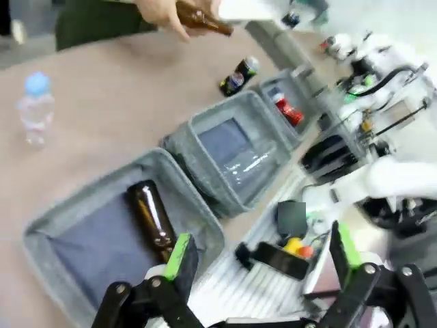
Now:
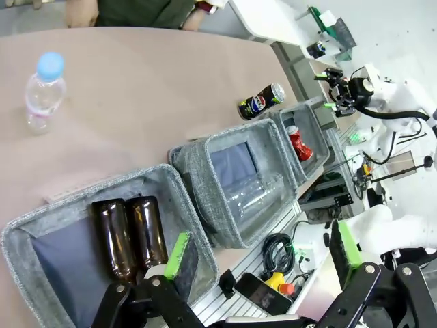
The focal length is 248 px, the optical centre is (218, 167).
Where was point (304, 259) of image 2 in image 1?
[317, 221]
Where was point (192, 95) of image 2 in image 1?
[172, 85]
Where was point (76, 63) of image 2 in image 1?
[59, 80]
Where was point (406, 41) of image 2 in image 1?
out of view
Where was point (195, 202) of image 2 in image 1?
[192, 178]
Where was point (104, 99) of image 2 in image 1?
[91, 105]
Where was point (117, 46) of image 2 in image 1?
[93, 57]
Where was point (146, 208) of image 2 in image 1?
[146, 190]
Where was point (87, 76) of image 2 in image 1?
[72, 88]
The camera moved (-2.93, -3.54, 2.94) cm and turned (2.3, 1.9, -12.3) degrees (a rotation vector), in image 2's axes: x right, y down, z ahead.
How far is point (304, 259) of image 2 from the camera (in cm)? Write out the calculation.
In image 1: (317, 221)
Lens distortion: too large to triangulate
Depth ≈ 89.7 cm
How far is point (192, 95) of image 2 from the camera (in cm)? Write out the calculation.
In image 1: (172, 85)
Lens distortion: too large to triangulate
Depth ≈ 57.9 cm
